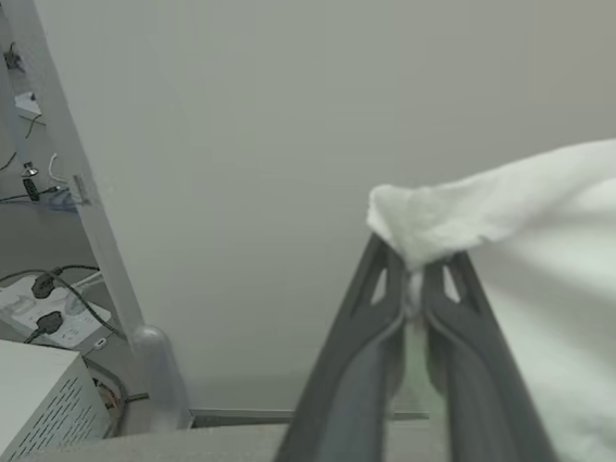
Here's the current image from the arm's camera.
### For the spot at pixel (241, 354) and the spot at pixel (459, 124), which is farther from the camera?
spot at pixel (241, 354)

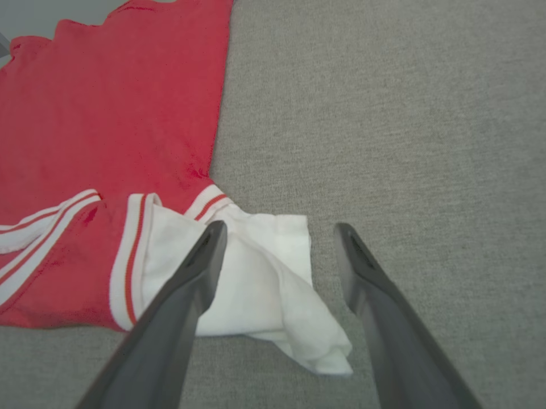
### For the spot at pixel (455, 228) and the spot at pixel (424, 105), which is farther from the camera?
spot at pixel (424, 105)

